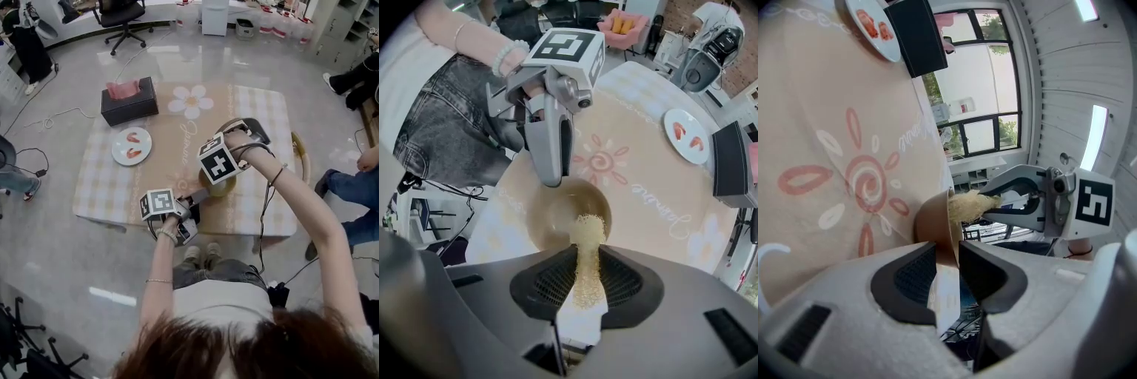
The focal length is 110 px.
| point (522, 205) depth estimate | 8.5 inches |
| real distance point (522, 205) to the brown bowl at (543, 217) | 2.0 inches |
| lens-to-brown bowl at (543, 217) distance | 8.1 inches |
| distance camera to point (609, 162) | 7.7 inches |
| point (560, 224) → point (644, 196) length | 6.5 inches |
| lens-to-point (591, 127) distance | 8.3 inches |
